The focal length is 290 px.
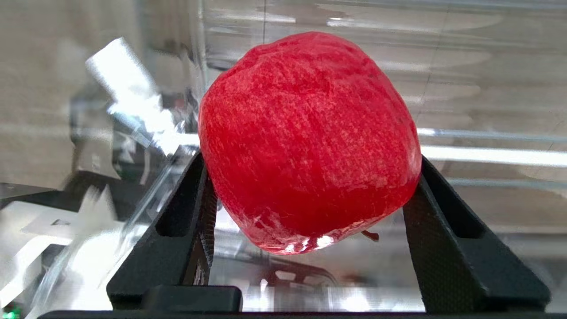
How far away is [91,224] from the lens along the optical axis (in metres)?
0.41

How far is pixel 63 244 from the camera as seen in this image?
37.3 cm

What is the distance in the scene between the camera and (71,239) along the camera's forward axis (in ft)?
1.24
